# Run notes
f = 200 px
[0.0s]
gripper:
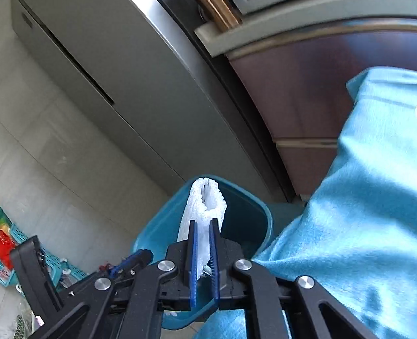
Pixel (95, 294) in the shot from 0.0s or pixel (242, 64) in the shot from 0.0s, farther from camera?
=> pixel (242, 64) in the shot from 0.0s
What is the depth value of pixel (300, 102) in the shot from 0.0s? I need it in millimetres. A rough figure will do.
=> 475 millimeters
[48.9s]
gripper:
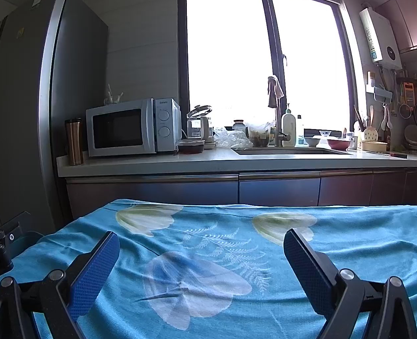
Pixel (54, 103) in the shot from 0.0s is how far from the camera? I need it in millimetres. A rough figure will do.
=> 915 millimeters
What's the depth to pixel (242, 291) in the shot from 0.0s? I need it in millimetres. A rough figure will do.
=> 71 millimeters
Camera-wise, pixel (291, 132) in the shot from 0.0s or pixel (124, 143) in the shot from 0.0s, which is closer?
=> pixel (291, 132) in the shot from 0.0s
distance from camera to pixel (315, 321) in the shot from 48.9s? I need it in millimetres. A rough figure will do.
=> 150 millimeters
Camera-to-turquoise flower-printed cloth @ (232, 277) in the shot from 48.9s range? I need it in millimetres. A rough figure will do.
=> 245 millimeters
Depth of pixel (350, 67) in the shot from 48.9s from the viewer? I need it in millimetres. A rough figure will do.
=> 1268 millimeters
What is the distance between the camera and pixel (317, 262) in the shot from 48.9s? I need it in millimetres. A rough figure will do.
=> 73 millimeters
